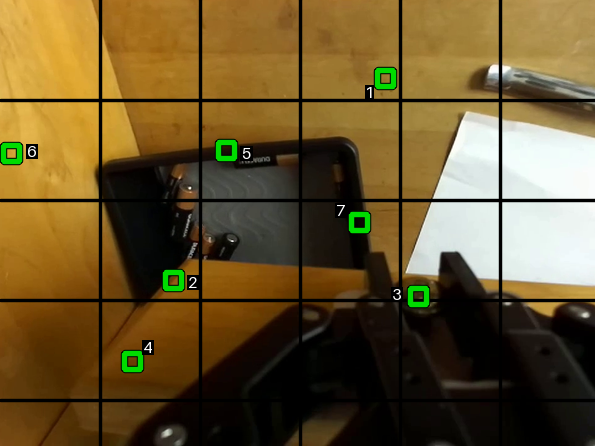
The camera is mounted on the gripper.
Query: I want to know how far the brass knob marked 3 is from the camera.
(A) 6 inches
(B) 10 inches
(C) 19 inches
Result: A
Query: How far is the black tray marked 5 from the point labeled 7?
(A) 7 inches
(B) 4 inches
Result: B
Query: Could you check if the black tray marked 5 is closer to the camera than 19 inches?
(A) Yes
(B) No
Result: A
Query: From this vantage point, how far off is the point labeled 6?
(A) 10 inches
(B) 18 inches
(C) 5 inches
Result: A
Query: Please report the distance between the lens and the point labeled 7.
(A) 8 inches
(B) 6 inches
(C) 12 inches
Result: C
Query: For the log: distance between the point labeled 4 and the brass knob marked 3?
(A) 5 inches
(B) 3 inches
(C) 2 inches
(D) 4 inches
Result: D
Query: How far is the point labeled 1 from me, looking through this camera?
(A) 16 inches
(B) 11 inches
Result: B
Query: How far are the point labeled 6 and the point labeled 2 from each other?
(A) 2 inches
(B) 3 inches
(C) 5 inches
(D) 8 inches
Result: C
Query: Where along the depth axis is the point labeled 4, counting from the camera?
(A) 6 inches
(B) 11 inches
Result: A
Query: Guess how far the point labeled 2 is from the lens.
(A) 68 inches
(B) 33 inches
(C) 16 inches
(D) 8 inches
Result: D
